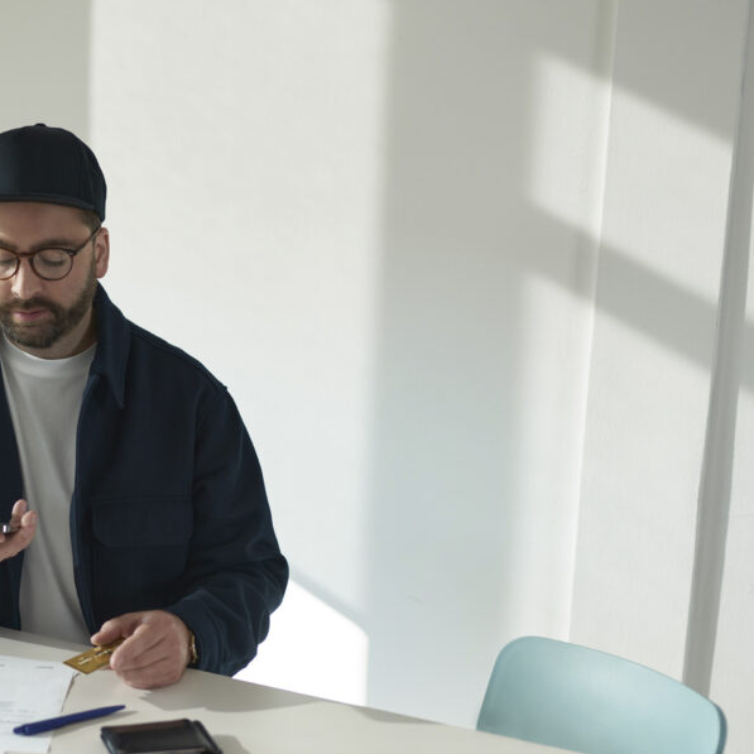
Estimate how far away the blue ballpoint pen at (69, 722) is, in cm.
157.5
